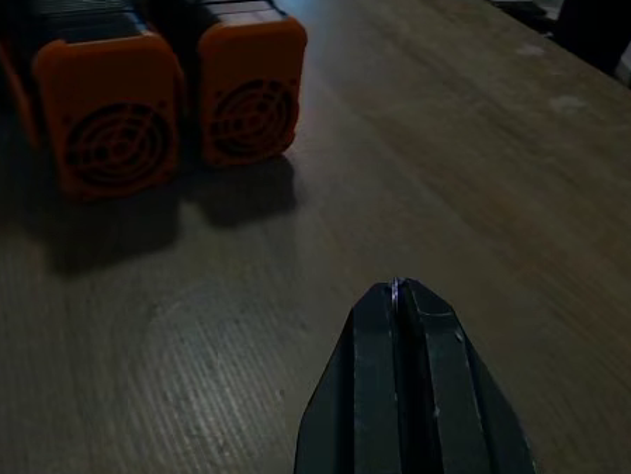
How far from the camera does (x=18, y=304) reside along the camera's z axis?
0.23 metres

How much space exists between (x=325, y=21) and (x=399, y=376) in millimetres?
443

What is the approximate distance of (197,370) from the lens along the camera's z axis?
0.21 m

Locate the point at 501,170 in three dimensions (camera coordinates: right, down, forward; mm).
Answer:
(114, -41, 338)

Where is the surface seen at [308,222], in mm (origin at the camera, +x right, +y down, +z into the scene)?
(-3, -7, 282)

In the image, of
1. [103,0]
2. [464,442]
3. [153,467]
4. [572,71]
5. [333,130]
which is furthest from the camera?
[572,71]

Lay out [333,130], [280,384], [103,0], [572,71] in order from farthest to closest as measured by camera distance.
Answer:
[572,71]
[333,130]
[103,0]
[280,384]

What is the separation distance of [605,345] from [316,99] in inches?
9.11

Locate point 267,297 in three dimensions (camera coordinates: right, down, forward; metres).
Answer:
(-0.020, 0.026, 0.244)

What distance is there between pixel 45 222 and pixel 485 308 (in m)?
0.20

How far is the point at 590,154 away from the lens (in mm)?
368

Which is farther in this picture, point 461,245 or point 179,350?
point 461,245

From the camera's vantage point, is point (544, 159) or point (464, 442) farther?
point (544, 159)

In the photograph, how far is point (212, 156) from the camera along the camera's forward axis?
11.51 inches

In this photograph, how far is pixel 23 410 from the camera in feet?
0.64

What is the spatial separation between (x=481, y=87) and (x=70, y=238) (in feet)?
1.01

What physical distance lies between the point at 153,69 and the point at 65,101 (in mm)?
38

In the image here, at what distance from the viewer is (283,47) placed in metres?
0.27

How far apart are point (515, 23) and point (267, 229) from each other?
1.313 ft

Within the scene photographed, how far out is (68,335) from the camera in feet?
0.72

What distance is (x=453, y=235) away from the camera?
28.7cm

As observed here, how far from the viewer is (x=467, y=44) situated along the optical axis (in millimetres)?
481

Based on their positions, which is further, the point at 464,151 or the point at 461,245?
the point at 464,151
